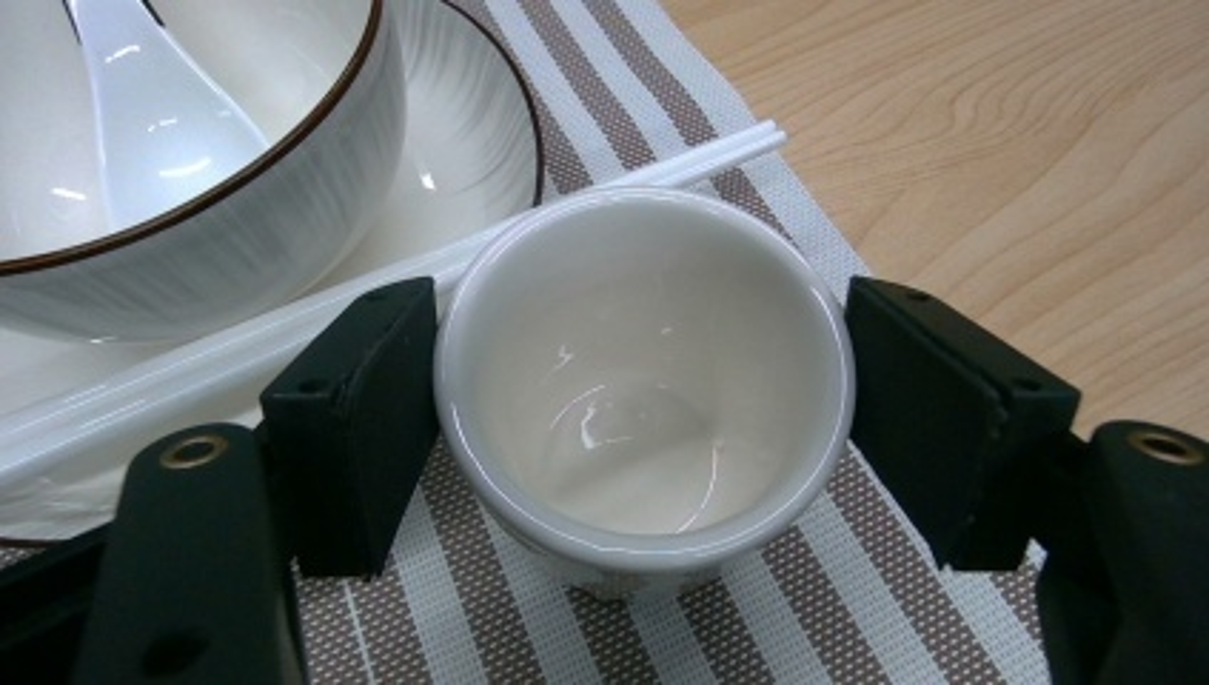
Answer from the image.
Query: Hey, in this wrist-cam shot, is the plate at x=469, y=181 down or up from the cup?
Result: Up
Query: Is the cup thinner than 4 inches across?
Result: Yes
